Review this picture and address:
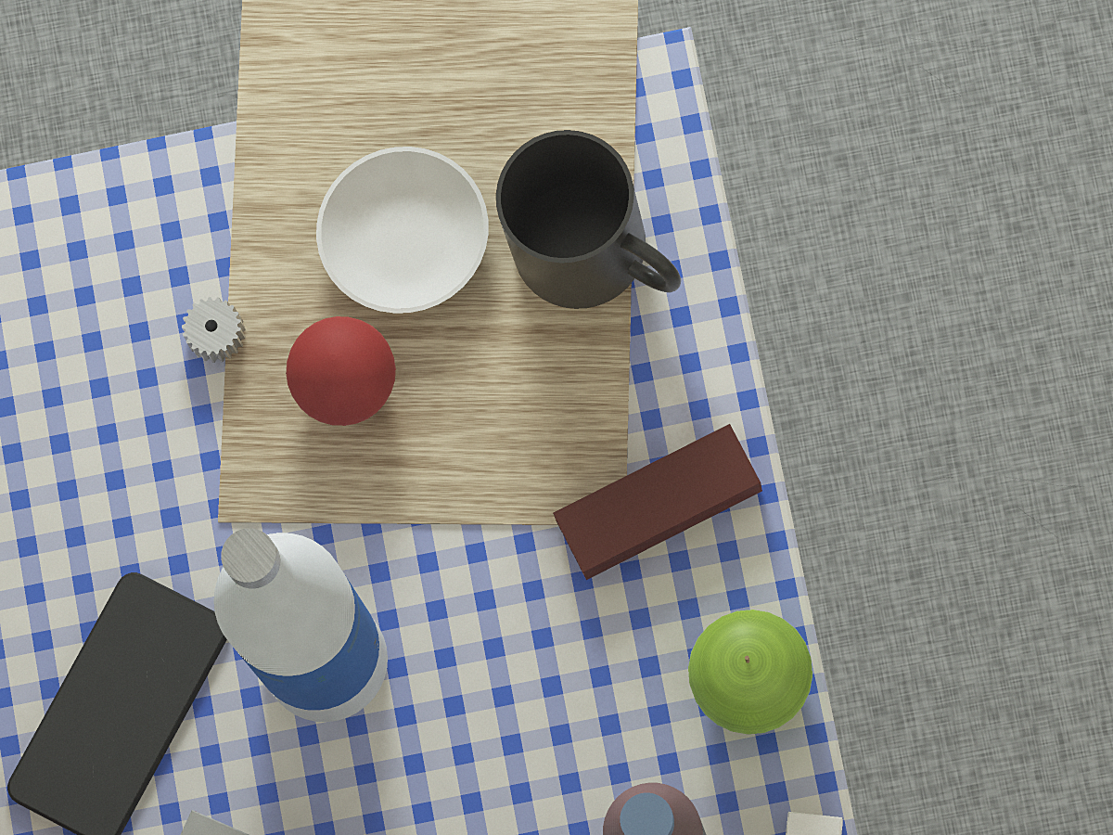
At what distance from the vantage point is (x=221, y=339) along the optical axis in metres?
2.724

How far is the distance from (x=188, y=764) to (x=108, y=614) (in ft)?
0.345

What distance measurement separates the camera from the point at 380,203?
9.031ft

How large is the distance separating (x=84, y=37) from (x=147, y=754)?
1203mm

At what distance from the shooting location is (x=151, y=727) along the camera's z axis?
2683 mm

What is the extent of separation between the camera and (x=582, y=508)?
267.4 centimetres

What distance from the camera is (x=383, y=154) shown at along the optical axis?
274.1 cm

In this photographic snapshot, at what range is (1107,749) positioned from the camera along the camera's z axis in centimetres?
352.7

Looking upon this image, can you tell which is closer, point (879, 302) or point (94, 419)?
point (94, 419)

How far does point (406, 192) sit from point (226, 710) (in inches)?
13.42

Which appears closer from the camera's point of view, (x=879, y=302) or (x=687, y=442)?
(x=687, y=442)

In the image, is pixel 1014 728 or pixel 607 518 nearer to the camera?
pixel 607 518

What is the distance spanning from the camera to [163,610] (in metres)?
2.700

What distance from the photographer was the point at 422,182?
2750 mm

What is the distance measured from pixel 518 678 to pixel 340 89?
0.393m

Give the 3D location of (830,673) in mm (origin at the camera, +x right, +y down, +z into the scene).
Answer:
(220, 205, 3562)

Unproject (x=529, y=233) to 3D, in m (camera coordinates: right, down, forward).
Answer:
(-0.017, -0.114, 2.739)

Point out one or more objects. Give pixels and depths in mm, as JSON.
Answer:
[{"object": "mug", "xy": [576, 222], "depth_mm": 2739}, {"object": "gear", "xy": [209, 321], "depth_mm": 2730}]
